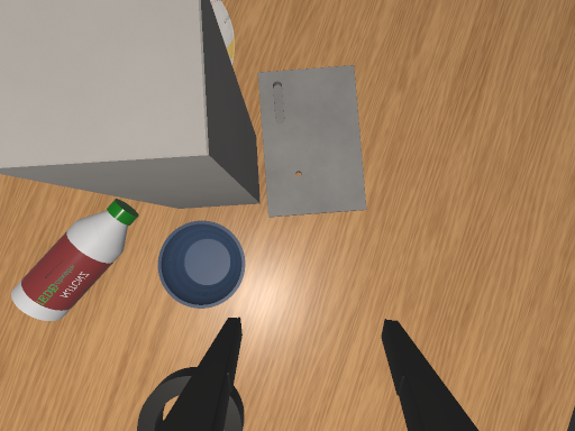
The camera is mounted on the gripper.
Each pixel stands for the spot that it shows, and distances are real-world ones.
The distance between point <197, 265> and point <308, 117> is 22 cm.
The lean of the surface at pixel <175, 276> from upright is 37 deg.
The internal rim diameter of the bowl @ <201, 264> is 9 cm.
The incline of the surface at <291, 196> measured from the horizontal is 0 deg.
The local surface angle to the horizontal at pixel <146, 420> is 0 deg.
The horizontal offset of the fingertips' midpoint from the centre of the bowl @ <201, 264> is 10 cm.
